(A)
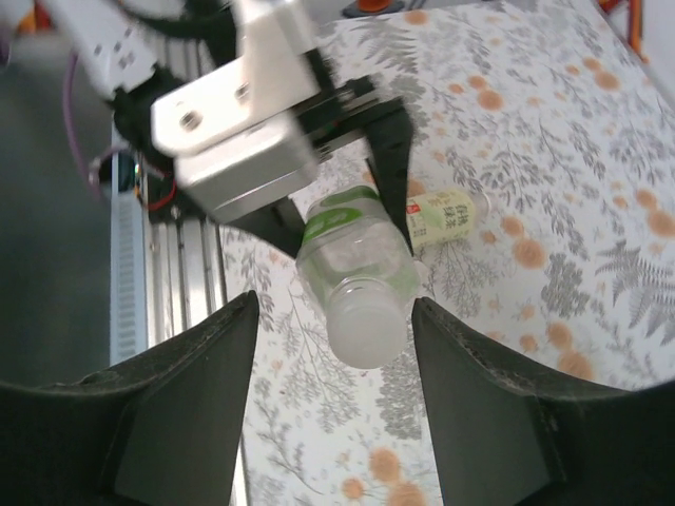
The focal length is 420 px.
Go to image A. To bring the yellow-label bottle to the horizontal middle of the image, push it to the left.
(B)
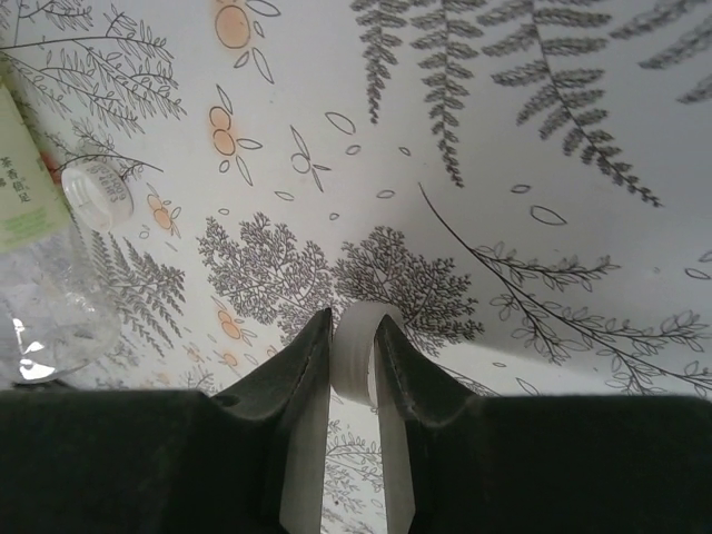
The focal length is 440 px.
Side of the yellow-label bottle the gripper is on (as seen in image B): right
